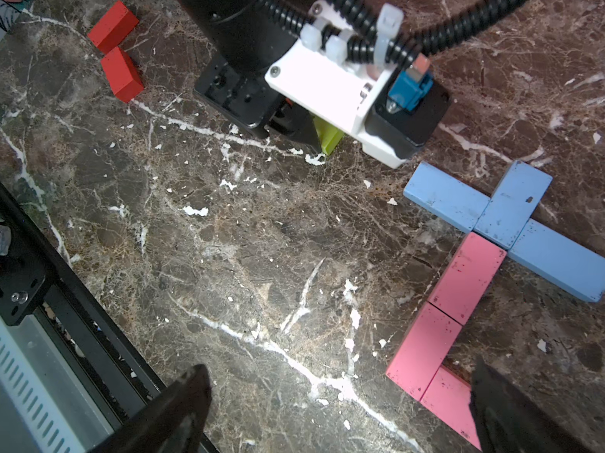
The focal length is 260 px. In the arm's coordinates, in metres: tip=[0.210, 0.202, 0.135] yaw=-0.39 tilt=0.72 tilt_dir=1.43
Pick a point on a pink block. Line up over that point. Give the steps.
Pink block: at (432, 332)
Going straight down, the gripper lands at: (370, 330)
Gap right in the picture ≈ 0.047 m
Gap up in the picture ≈ 0.003 m
Picture right, in the arm's axes = (cos(yaw), sin(yaw)) = (cos(-0.39), sin(-0.39)) = (0.925, -0.380)
Picture up, in the arm's axes = (-sin(yaw), cos(yaw)) = (0.380, 0.925)
Move = gap right * picture right + gap up * picture up = 0.047 * (0.925, -0.380) + 0.003 * (0.380, 0.925) = (0.045, -0.015) m
Goal = tip + move = (0.210, 0.202) + (0.045, -0.015) = (0.255, 0.187) m
Distance to move = sqrt(0.045^2 + (-0.015)^2) = 0.047 m
Lined up before moving (within 0.02 m)? 0.047 >= 0.02, so no
